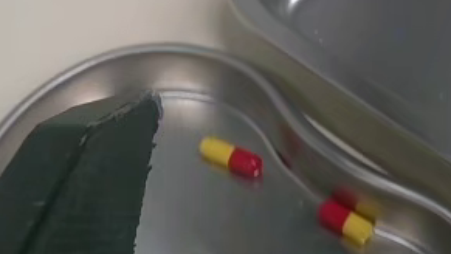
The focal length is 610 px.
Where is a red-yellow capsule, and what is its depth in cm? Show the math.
Pixel: (217, 152)
Edge pixels: (199, 145), (261, 171)
Span in the image = sqrt((261 - 199)**2 + (171 - 145)**2) = 67 px
True span ~ 2.4 cm
Depth = focal length * true span / span in the image = 610 * 2.4 / 67 = 21.9 cm
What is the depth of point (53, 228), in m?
0.06
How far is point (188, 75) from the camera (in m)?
0.23
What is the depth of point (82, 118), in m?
0.08
